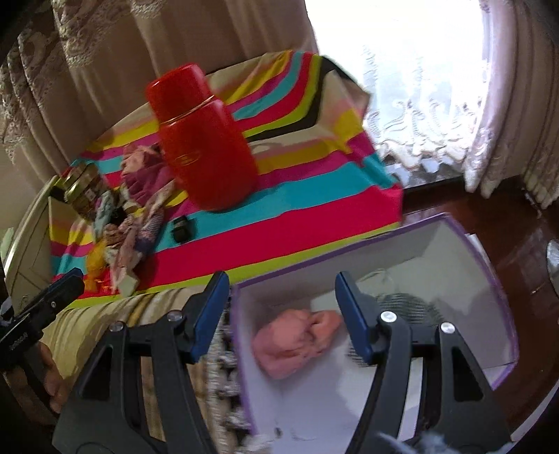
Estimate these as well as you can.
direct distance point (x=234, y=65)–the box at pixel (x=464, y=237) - 27.8 in
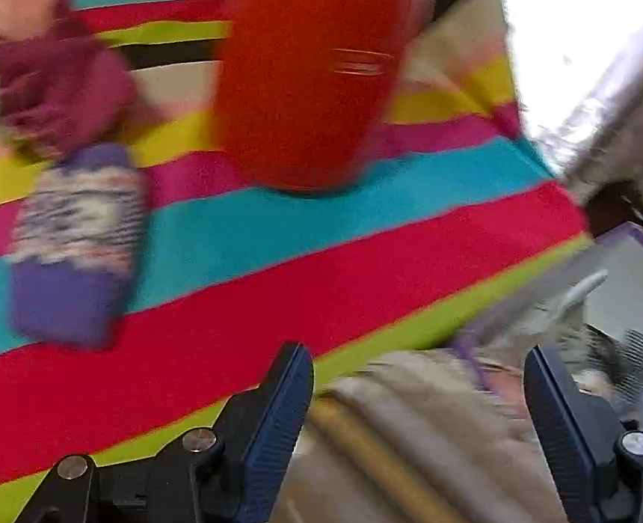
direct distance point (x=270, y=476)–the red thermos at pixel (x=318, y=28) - 8.8 in
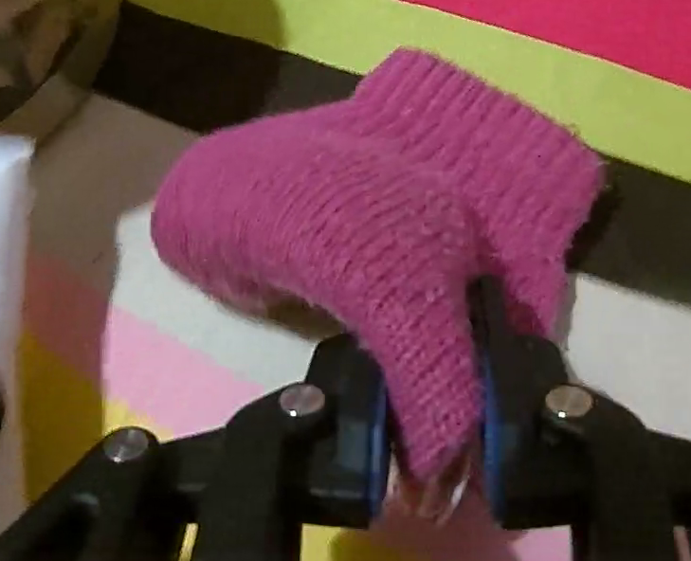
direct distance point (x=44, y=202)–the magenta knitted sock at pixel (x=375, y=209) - 5.0 in
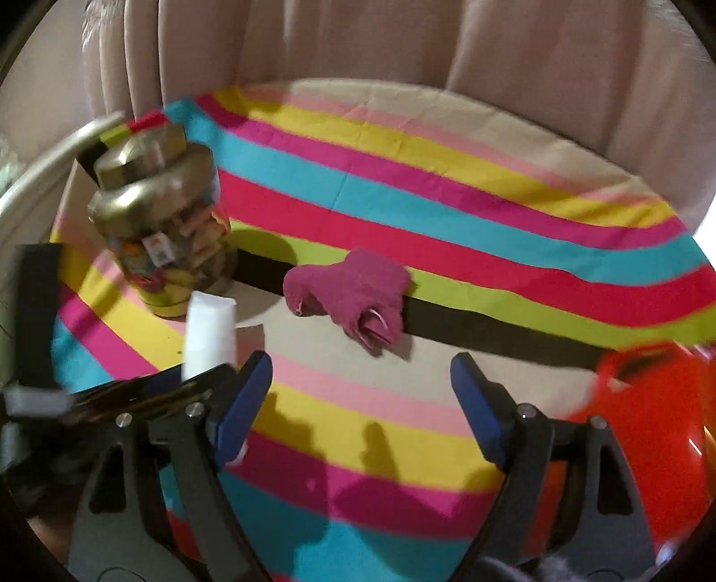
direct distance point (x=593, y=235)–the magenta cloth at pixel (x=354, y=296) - 15.7 in
